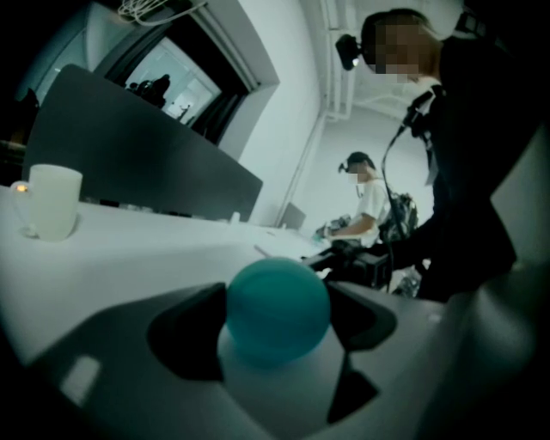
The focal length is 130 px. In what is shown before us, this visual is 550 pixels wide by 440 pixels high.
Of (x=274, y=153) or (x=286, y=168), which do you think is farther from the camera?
(x=286, y=168)

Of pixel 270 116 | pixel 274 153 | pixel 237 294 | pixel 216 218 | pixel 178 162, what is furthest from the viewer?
pixel 274 153

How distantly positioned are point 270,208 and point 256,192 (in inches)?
28.28

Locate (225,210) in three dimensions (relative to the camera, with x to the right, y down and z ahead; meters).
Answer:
(-0.205, -0.042, 0.505)

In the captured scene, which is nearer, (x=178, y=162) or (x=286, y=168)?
(x=178, y=162)

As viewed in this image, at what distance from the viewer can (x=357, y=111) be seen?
5.291 ft

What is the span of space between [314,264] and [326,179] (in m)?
1.816

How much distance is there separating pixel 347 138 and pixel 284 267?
7.685 feet

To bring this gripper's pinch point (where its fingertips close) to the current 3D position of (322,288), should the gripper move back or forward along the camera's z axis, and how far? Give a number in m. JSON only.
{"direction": "back", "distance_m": 0.039}

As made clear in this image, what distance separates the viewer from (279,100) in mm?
752

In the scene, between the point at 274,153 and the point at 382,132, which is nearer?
the point at 274,153

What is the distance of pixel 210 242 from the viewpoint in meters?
0.291

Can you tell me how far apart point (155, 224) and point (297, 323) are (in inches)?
13.39

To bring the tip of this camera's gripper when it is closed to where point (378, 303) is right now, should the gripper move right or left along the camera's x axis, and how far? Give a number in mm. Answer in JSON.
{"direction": "right", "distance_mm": 36}

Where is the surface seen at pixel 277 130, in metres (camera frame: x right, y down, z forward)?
(0.009, -0.707, 0.892)

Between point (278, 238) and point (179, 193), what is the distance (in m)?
0.501

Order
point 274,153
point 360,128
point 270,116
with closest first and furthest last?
1. point 270,116
2. point 274,153
3. point 360,128

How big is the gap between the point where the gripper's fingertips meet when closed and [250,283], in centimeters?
4.8

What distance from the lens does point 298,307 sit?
2.57 inches

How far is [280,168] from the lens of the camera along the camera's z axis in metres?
1.214

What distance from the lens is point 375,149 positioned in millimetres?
1510

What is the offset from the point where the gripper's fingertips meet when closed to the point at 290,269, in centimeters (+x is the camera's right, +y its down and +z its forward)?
(0.1, -2.4, -3.6)

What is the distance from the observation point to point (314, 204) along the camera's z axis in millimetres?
1808

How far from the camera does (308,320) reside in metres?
0.063

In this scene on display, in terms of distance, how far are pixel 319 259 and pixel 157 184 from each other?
41.6cm

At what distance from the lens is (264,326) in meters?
0.066

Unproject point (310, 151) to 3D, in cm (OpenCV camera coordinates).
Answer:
(48.1, -95.6, 164.1)
